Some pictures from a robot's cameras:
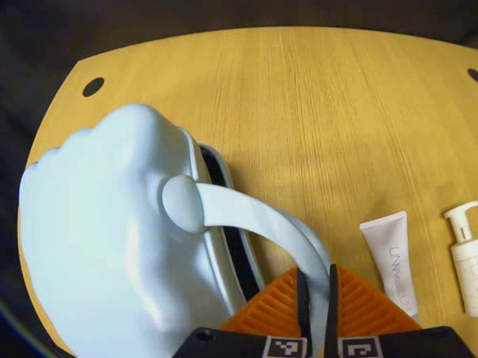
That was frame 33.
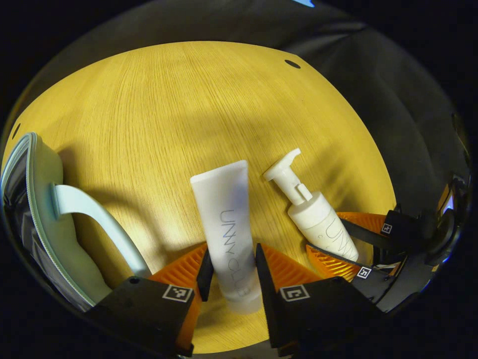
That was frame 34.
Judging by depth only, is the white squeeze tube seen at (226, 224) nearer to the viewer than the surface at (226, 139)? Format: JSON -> {"value": true}
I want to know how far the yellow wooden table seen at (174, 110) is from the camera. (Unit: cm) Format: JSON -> {"value_cm": 16.5}
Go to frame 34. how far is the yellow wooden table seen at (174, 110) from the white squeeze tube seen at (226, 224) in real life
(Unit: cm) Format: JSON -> {"value_cm": 16.2}
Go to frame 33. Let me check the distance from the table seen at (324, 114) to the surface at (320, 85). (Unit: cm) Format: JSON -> {"value_cm": 6.9}
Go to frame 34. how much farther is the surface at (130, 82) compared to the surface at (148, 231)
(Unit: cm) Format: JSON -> {"value_cm": 2.7}
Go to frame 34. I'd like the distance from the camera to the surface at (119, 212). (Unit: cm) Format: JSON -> {"value_cm": 11.9}
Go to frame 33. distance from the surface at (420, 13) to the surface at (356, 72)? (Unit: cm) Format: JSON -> {"value_cm": 27.3}
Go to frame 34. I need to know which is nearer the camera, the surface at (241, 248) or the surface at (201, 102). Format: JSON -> {"value": "surface at (241, 248)"}
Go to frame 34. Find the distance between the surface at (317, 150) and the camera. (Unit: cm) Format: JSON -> {"value_cm": 22.3}
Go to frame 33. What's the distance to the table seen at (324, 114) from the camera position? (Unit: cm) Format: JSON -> {"value_cm": 33.6}
